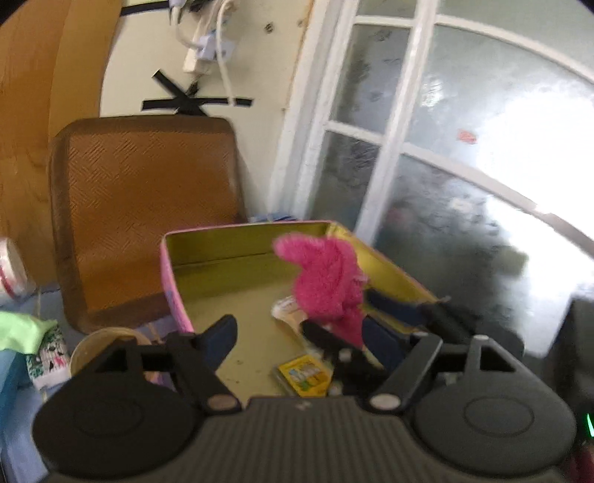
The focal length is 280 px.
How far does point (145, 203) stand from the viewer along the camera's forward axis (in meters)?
0.391

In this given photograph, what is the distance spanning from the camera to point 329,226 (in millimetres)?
506

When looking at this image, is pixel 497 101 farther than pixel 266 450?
Yes

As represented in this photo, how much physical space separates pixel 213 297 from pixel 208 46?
1.239 feet

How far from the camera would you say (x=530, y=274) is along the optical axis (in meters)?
0.358

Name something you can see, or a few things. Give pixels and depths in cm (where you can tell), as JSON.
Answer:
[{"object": "white-framed window", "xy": [389, 148]}, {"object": "tape roll", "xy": [107, 342]}, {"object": "small yellow pack", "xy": [304, 375], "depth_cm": 26.4}, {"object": "pale wrapper", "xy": [286, 310]}, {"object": "open tin box", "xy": [222, 252], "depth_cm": 40.3}, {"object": "fluffy pink cloth", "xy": [323, 278]}]

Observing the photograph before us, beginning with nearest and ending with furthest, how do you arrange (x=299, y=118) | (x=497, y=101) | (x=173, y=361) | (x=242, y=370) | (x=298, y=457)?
(x=298, y=457)
(x=173, y=361)
(x=242, y=370)
(x=497, y=101)
(x=299, y=118)

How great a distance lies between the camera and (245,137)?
1.791 ft

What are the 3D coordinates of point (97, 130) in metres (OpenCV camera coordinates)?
(-0.308, -0.183, 0.295)

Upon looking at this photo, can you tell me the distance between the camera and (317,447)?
44 mm

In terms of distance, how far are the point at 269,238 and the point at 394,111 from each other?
32.3 cm

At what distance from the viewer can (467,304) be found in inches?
17.61

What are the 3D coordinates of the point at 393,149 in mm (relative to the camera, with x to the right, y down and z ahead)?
(164, -192, 465)

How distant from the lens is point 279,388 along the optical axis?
25.9cm

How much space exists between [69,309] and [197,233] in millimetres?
215

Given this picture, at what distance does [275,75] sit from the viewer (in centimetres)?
51.8

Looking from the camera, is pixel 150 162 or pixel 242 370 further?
pixel 150 162

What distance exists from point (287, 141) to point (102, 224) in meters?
0.441
